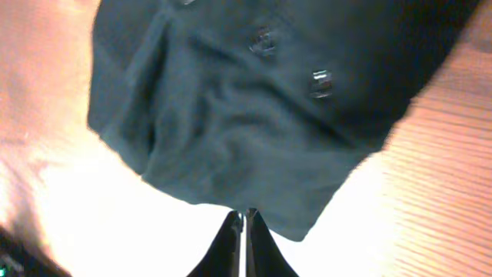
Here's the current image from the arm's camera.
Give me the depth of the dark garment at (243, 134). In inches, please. 7.4
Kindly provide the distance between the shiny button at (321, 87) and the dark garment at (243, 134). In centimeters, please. 6.4
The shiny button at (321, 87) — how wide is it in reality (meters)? 0.013
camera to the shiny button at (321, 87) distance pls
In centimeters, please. 16.1
